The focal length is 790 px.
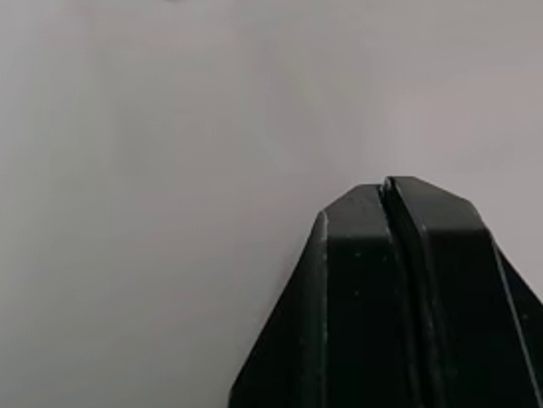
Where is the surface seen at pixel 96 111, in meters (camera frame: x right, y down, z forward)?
(-0.025, -0.014, 0.117)

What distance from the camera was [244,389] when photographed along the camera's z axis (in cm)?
6.7

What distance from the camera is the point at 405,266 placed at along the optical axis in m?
0.072

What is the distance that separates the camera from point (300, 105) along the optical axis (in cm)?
11.5

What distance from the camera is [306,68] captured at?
0.118m

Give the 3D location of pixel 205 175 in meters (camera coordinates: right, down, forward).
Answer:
(-0.009, -0.004, 0.110)

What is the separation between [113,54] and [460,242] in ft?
0.232

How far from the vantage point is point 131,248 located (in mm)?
105

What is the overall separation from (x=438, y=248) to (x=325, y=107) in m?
0.047

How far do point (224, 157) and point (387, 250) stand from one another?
0.043m

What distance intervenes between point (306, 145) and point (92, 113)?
0.032 metres

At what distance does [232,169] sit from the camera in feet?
0.361

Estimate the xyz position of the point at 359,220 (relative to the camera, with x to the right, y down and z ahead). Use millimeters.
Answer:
(9, 2, 80)

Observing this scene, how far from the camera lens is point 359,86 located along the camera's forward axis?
116 mm

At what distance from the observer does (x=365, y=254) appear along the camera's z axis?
74mm

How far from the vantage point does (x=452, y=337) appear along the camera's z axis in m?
0.064
